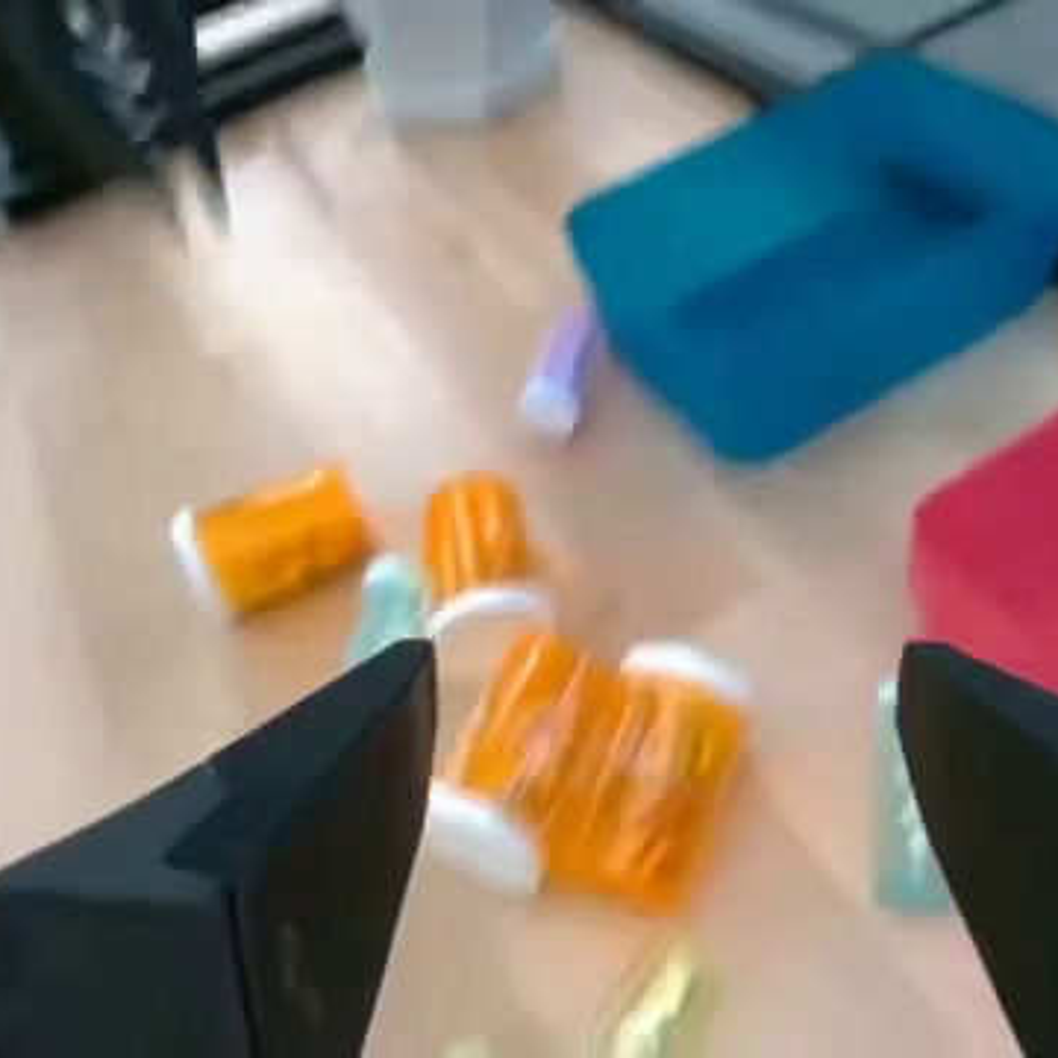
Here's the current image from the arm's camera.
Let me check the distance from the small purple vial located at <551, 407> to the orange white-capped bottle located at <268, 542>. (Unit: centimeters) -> Estimated: 13.0 centimeters.
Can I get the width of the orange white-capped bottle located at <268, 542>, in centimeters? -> 4.3 centimeters
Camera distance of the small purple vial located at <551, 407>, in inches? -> Approximately 16.0 inches.
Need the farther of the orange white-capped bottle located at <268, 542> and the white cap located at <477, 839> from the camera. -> My answer is the orange white-capped bottle.
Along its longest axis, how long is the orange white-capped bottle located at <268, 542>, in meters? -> I'd say 0.071 meters.
